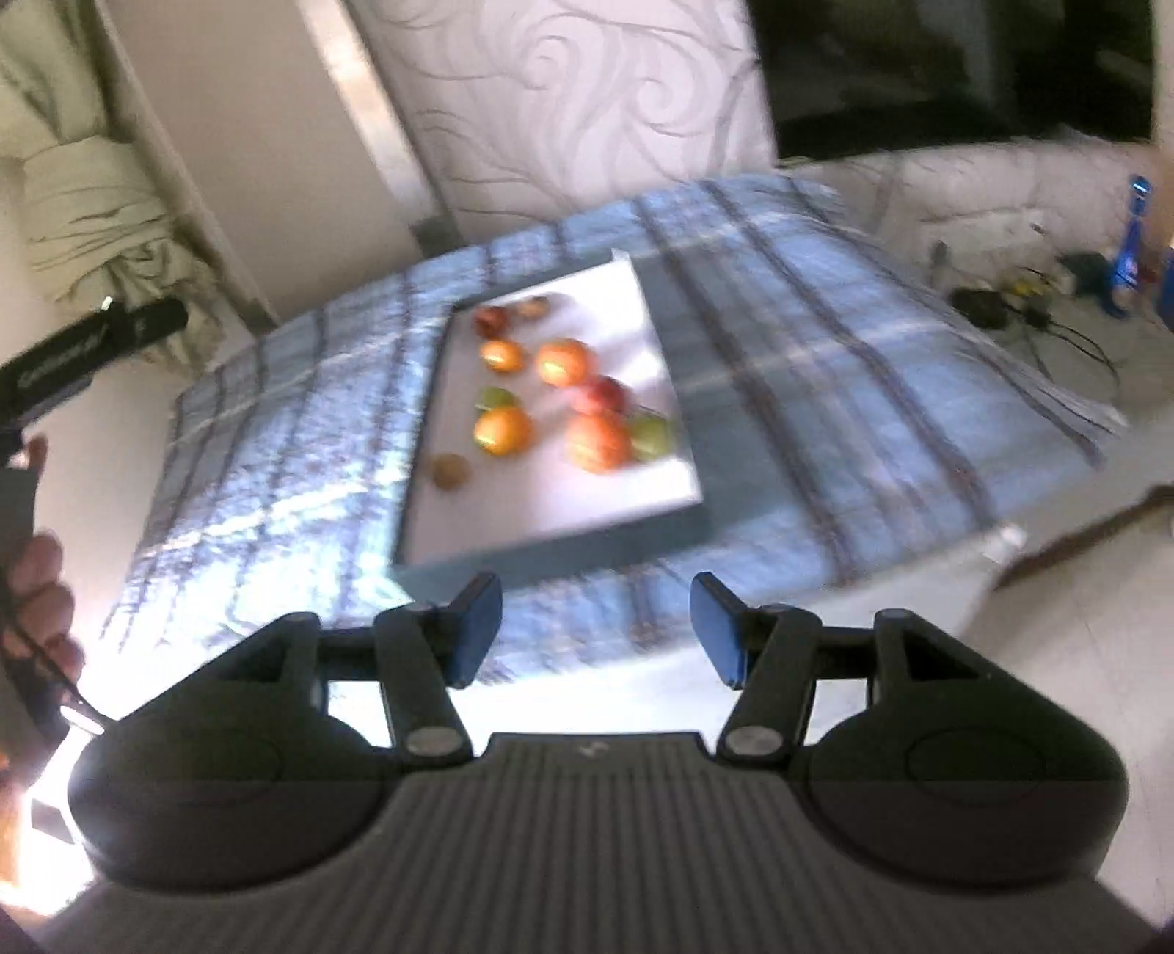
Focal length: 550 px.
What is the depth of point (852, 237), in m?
0.491
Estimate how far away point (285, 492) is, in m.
0.451
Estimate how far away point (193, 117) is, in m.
0.500
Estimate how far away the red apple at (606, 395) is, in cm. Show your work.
Physical size: about 3.3 cm
Edge pixels: (576, 395), (627, 395)
Size in pixels = 627 - 576 = 51 px
Depth = focal length * physical size / size in pixels = 550 * 3.3 / 51 = 35.6 cm
